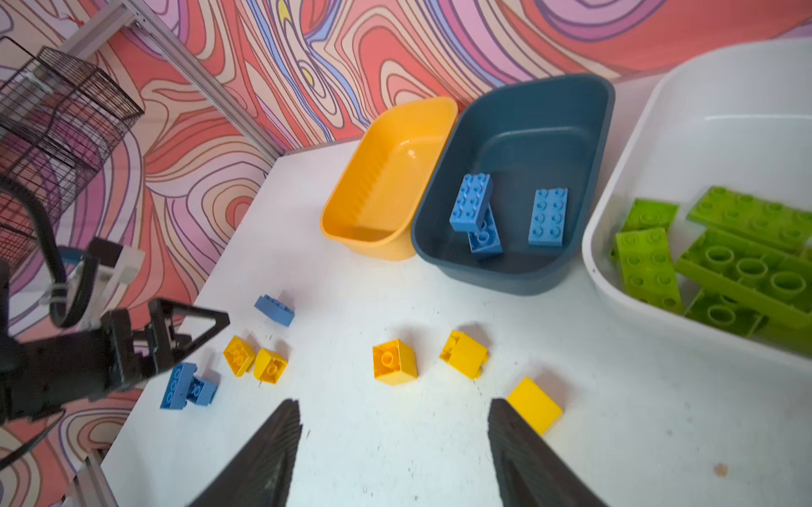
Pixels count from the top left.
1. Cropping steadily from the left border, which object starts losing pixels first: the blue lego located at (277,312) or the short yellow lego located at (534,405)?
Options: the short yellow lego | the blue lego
the blue lego
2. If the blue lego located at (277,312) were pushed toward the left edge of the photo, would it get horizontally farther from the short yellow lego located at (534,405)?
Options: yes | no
yes
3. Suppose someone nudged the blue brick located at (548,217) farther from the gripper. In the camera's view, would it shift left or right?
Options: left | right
right
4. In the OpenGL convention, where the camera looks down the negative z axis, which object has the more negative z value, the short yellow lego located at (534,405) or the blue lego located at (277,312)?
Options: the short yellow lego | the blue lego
the blue lego
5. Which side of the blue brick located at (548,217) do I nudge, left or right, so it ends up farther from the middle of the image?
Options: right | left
left
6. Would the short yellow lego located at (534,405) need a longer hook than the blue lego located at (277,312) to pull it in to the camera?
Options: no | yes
no
